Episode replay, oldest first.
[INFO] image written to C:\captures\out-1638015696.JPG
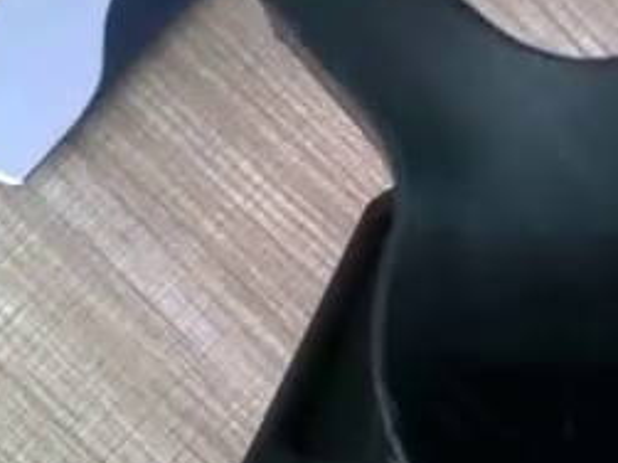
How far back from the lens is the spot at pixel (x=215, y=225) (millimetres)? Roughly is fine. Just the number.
178
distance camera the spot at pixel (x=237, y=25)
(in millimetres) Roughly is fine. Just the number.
179
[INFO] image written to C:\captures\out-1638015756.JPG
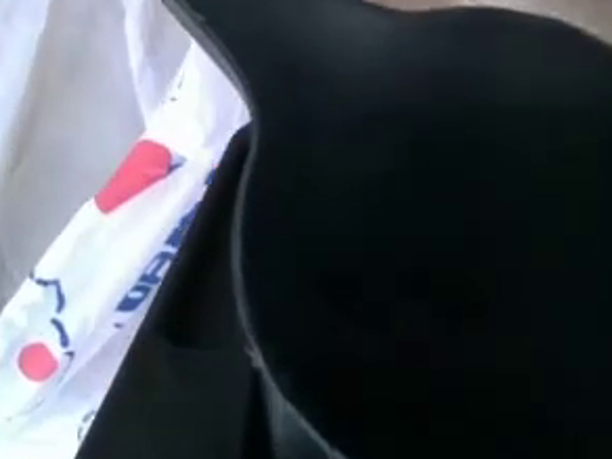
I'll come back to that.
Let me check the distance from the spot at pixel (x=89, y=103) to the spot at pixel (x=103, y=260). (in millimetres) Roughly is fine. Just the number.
144
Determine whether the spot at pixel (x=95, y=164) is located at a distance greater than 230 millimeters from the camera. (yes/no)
yes
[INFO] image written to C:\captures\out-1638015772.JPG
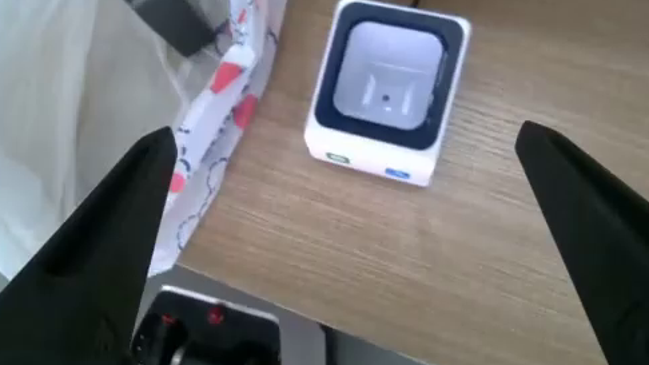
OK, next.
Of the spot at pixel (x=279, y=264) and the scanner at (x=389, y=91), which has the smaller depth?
scanner at (x=389, y=91)
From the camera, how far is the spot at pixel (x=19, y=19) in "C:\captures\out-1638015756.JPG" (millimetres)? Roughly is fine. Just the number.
322
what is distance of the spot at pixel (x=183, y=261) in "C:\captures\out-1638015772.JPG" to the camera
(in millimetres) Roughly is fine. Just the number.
355
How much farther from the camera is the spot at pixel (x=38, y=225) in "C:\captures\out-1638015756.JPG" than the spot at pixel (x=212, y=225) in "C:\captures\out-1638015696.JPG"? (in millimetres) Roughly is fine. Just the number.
160
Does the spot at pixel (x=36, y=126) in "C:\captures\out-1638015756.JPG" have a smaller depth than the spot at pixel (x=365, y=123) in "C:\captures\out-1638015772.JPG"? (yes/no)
no
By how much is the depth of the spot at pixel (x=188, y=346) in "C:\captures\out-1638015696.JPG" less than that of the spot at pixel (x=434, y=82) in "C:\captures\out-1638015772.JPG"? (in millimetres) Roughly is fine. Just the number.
107
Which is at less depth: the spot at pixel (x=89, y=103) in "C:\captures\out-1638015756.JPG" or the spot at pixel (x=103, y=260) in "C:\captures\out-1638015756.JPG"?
spot at pixel (x=103, y=260) in "C:\captures\out-1638015756.JPG"
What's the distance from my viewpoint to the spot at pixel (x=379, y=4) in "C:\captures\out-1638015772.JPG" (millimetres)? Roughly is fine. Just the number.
289
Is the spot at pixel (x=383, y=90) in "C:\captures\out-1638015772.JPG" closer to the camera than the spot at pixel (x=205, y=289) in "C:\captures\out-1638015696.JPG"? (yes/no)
no
